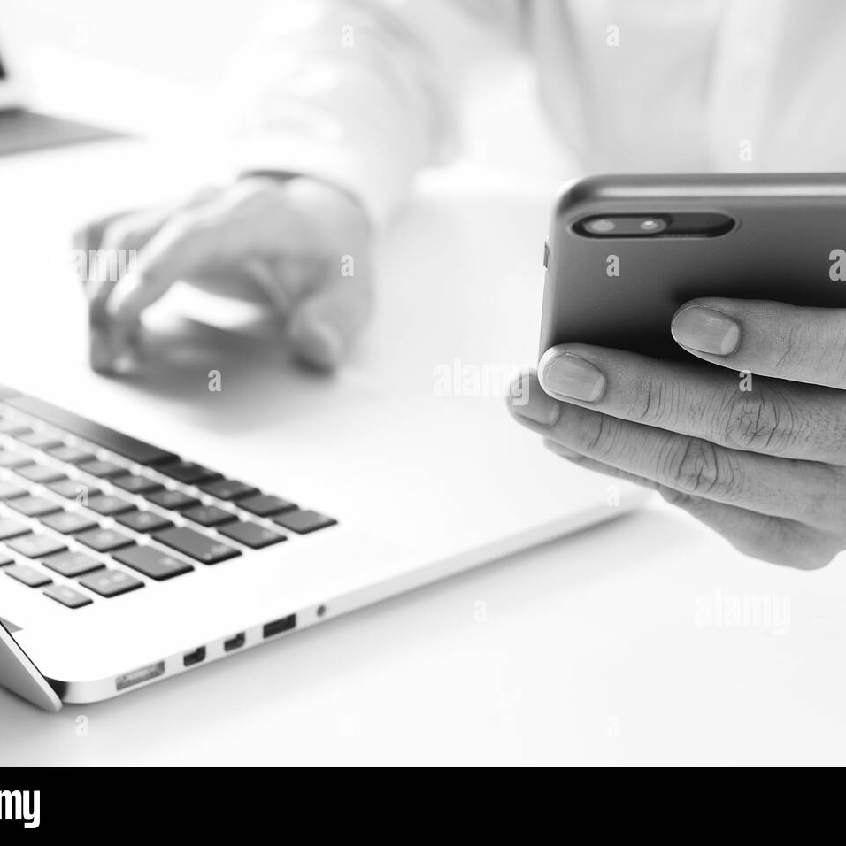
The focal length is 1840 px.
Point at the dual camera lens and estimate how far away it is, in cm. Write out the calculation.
Position in the image: (655, 225)
Endpoints: (573, 226), (735, 223)
Span in pixels = √((735 − 573)² + (226 − 223)²) = 162 px
Actual span ≈ 3.7 cm
Distance from the camera = focal length × actual span / span in pixels = 1840 × 3.7 / 162 = 42.0 cm
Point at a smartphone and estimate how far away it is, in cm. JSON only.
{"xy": [706, 249], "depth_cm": 43.2}
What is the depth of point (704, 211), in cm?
41.9
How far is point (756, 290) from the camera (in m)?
0.447
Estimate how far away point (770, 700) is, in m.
0.455
